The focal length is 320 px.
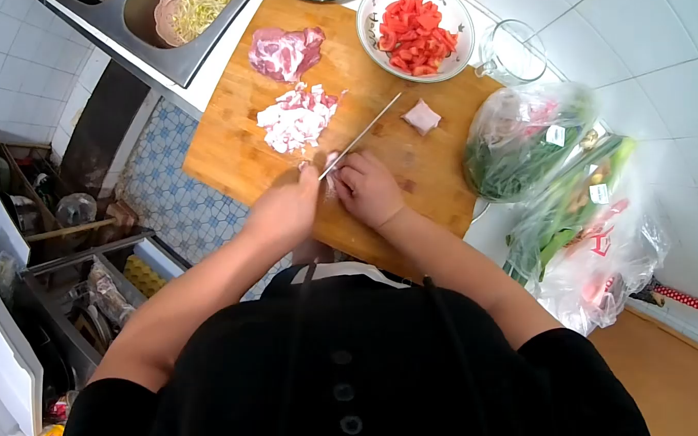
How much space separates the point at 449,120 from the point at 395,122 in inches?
3.50

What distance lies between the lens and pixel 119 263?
50.57 inches

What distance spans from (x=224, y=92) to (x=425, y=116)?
0.321 m

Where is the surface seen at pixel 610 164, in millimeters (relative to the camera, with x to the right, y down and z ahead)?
(488, -82, 433)

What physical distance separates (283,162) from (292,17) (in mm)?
241

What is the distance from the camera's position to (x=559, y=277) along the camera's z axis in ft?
1.462

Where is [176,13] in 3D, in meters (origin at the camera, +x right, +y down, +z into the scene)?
(-0.412, -0.488, 0.563)

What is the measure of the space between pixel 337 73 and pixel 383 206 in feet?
0.713

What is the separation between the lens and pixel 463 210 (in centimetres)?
49.1

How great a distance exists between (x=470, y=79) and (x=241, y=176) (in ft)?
1.318

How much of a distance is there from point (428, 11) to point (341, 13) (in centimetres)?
14.5

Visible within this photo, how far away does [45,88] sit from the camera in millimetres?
910

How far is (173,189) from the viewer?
1265 mm

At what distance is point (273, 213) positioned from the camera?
35.8 cm

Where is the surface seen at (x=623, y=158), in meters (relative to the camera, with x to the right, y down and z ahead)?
(0.527, -0.093, 0.426)

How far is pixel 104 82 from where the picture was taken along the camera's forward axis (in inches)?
42.04

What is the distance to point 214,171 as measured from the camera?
0.475 m

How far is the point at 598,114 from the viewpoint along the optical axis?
45.9cm
